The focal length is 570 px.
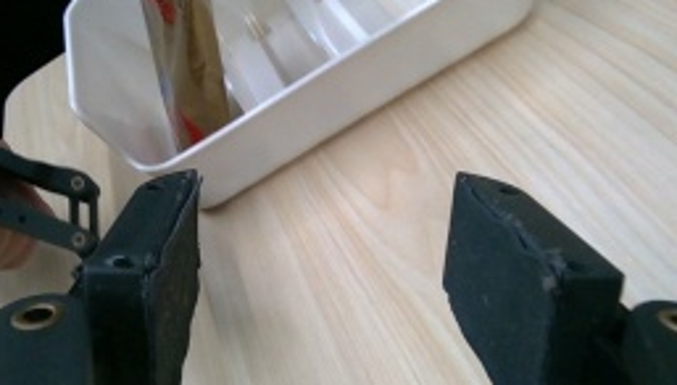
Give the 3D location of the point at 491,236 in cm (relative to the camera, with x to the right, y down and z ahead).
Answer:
(2.3, 0.6, 9.0)

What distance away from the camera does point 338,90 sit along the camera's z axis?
27.9 cm

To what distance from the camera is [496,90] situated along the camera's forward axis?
0.288m

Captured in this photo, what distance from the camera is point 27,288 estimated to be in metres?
0.332

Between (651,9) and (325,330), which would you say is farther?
(651,9)

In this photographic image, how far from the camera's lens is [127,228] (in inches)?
3.09

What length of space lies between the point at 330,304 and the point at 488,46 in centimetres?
15.9

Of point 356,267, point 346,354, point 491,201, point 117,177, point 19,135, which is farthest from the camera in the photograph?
point 19,135

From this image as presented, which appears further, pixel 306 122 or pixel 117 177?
pixel 117 177

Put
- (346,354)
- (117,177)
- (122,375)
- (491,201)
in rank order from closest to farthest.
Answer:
1. (122,375)
2. (491,201)
3. (346,354)
4. (117,177)

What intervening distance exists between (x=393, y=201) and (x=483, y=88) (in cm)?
7.5

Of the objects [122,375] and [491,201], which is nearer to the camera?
[122,375]

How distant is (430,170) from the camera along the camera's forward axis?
0.905 ft

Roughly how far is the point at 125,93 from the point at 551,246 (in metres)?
0.305

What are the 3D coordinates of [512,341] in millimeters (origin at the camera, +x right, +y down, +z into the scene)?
(24, 21, 84)

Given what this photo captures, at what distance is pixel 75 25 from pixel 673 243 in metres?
0.310

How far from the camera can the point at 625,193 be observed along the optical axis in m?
0.236

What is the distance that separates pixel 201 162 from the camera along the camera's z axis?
0.897ft

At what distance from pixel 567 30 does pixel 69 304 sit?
0.284 meters

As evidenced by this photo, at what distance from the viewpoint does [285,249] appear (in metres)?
0.281

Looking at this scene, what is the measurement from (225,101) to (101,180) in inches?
5.40

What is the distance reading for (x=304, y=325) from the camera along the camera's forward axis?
252 mm

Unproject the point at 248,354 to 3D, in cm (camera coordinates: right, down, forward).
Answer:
(-4.0, 7.2, 25.5)
